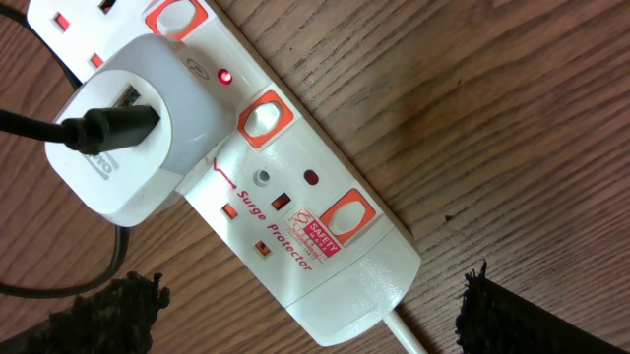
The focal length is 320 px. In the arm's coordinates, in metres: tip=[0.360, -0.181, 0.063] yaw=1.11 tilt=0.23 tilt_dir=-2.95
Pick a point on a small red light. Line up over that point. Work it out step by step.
Small red light: at (223, 74)
Where the gripper would land: (327, 230)
Gap right in the picture ≈ -0.044 m
Gap up in the picture ≈ 0.065 m
Picture right, in the arm's axes = (cos(yaw), sin(yaw)) = (cos(1.11), sin(1.11)) = (0.445, 0.896)
Picture up, in the arm's axes = (-sin(yaw), cos(yaw)) = (-0.896, 0.445)
Move = gap right × picture right + gap up × picture up = -0.044 × (0.445, 0.896) + 0.065 × (-0.896, 0.445) = (-0.078, -0.010) m
Target = tip + move = (0.360, -0.181) + (-0.078, -0.010) = (0.282, -0.191) m
Distance to move = √((-0.078)² + (-0.010)²) = 0.079 m
Lined up before moving (within 0.02 m)? 0.079 ≥ 0.02, so no
